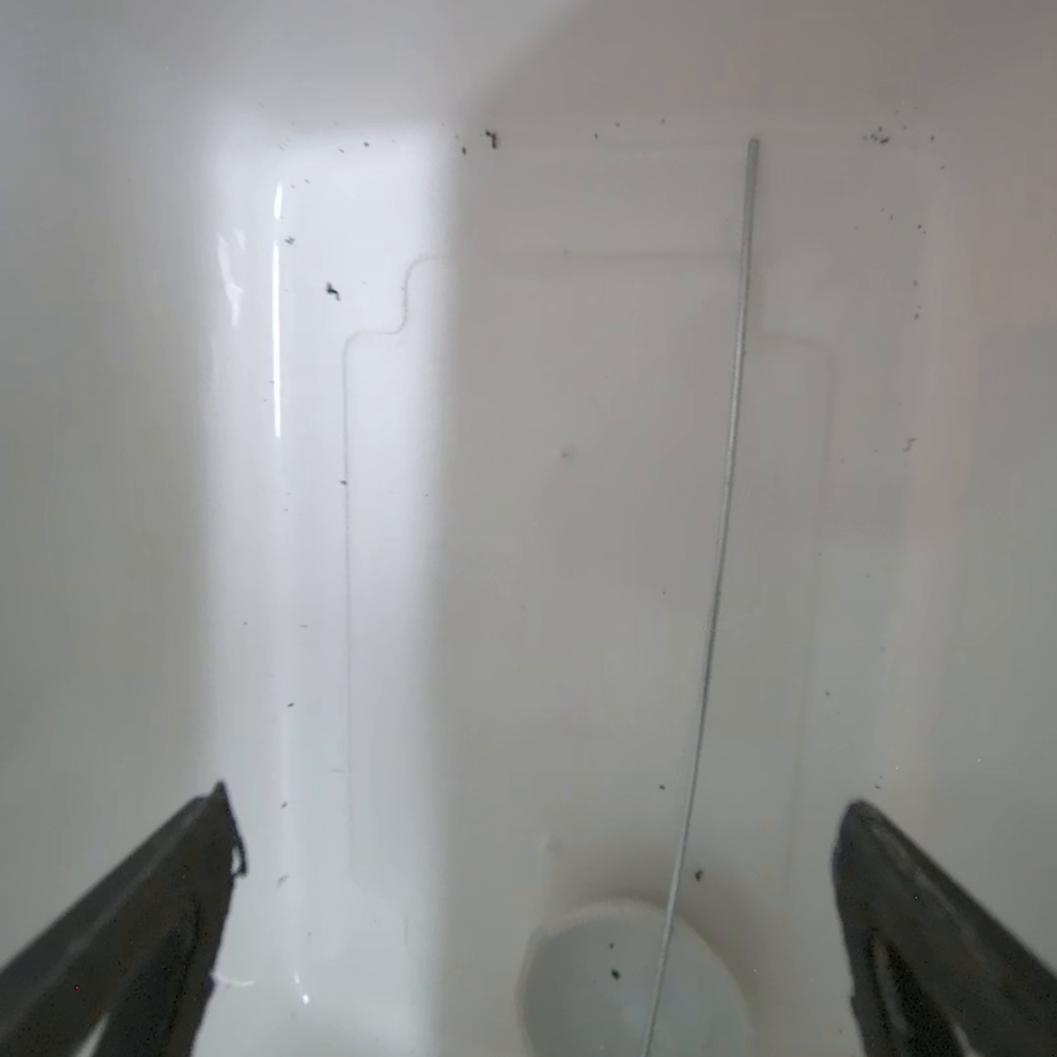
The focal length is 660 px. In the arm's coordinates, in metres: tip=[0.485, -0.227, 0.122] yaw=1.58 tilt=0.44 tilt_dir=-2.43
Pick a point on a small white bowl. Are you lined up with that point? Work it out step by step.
Small white bowl: pixel (610, 993)
Where the gripper would land: (629, 605)
Offset right in the image ≈ -0.003 m
Offset up in the image ≈ -0.116 m
Image right, in the arm's axes = (cos(yaw), sin(yaw)) = (cos(1.58), sin(1.58)) = (-0.009, 1.000)
Image up, in the arm's axes = (-sin(yaw), cos(yaw)) = (-1.000, -0.009)
Move = offset right × image right + offset up × image up = -0.003 × (-0.009, 1.000) + (-0.116) × (-1.000, -0.009) = (0.116, -0.002) m
Goal = tip + move = (0.485, -0.227) + (0.116, -0.002) = (0.601, -0.229) m
Length of the move = √(0.116² + (-0.002)²) = 0.116 m
Lined up (within 0.02 m)? 0.116 ≥ 0.02, so no
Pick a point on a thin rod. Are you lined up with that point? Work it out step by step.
Thin rod: pixel (720, 546)
Where the gripper would land: (629, 605)
Offset right in the image ≈ 0.025 m
Offset up in the image ≈ 0.018 m
Image right, in the arm's axes = (cos(yaw), sin(yaw)) = (cos(1.58), sin(1.58)) = (-0.009, 1.000)
Image up, in the arm's axes = (-sin(yaw), cos(yaw)) = (-1.000, -0.009)
Move = offset right × image right + offset up × image up = 0.025 × (-0.009, 1.000) + 0.018 × (-1.000, -0.009) = (-0.018, 0.025) m
Goal = tip + move = (0.485, -0.227) + (-0.018, 0.025) = (0.467, -0.202) m
Length of the move = √((-0.018)² + 0.025²) = 0.031 m
Lined up (within 0.02 m)? 0.031 ≥ 0.02, so no
